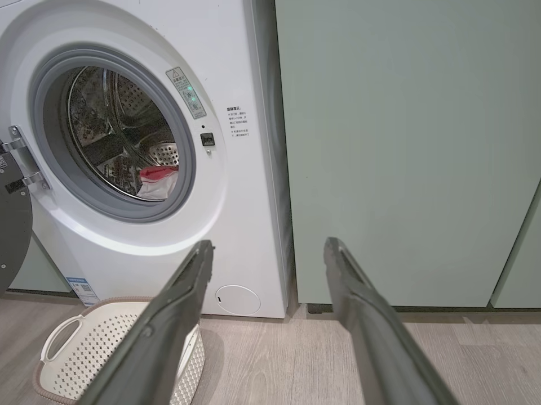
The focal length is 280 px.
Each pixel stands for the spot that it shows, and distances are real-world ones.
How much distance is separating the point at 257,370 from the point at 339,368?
177 mm

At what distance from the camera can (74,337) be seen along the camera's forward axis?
575mm

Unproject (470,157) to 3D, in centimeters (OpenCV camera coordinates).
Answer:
(31.6, -7.1, 43.2)

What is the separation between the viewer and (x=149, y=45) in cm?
41.1

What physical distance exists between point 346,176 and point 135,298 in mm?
534

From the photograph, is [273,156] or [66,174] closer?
[273,156]

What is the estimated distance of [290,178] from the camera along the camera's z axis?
1.587 feet

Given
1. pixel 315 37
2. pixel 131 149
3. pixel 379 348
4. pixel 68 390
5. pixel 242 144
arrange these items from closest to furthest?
pixel 379 348, pixel 315 37, pixel 242 144, pixel 68 390, pixel 131 149

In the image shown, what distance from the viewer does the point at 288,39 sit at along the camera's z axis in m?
0.378

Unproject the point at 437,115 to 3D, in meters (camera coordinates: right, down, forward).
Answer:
(0.247, -0.130, 0.406)

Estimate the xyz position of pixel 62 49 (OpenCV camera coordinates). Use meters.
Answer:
(-0.340, -0.252, 0.430)

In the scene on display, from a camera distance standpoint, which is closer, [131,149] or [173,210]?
[173,210]

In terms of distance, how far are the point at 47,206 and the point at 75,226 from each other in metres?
0.073

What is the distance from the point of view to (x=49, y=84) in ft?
1.520

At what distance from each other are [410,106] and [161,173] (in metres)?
0.593

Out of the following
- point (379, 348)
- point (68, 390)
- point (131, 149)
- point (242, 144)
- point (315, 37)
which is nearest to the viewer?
point (379, 348)

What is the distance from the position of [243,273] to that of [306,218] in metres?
0.201

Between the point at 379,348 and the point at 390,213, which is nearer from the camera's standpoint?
the point at 379,348

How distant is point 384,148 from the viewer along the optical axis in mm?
440

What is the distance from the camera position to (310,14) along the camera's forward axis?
0.364 m

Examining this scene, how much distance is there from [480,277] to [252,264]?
465 mm

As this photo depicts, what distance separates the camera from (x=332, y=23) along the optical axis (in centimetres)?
36.5

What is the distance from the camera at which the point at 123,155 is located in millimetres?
788
